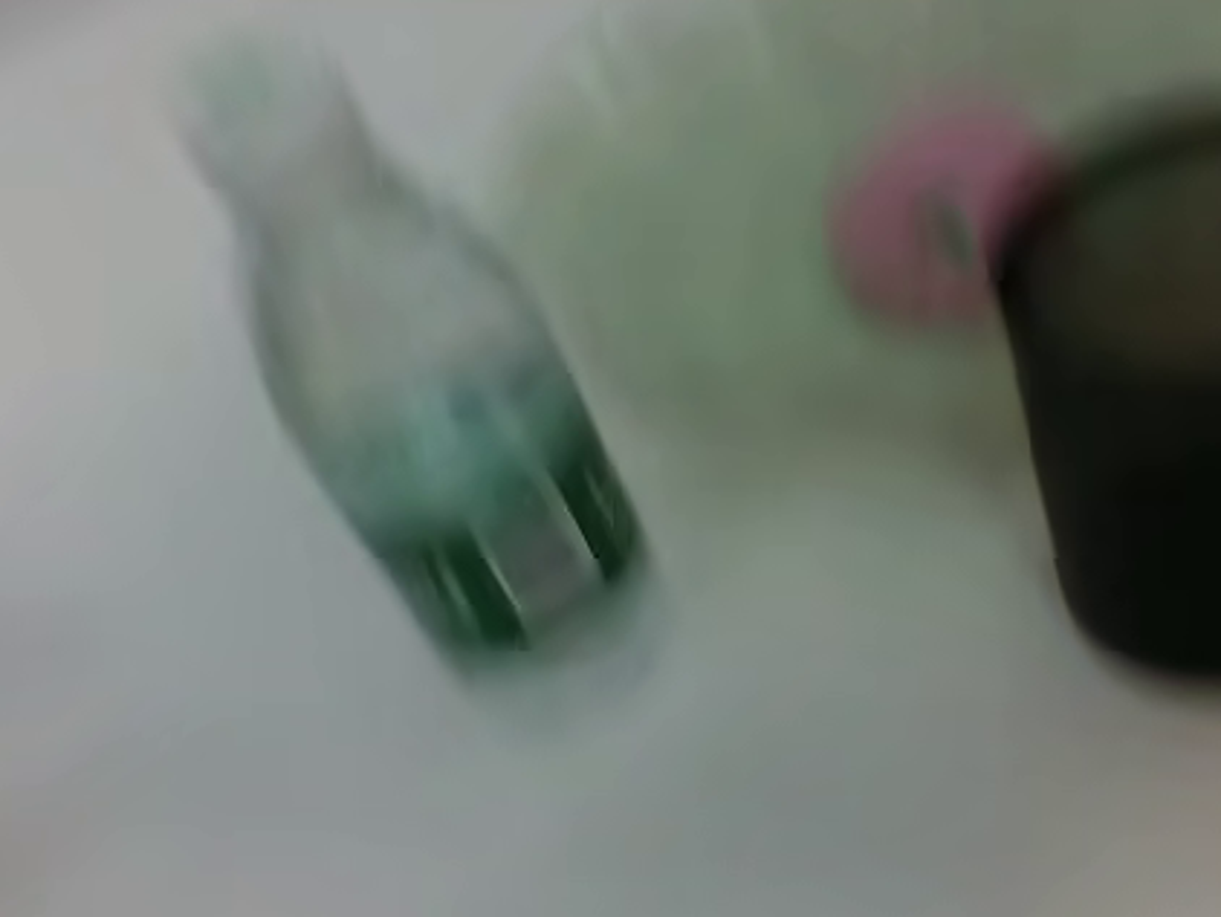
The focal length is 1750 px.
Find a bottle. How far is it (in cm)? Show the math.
Position in the image: (423, 394)
Edge pixels: (275, 407), (506, 269)
Size in pixels = √((506 − 275)² + (407 − 269)²) = 269 px
True size ≈ 5.5 cm
Distance from the camera = focal length × true size ÷ size in pixels = 1750 × 5.5 ÷ 269 = 35.8 cm
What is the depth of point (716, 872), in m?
0.387
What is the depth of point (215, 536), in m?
0.531
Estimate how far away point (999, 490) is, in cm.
44.5
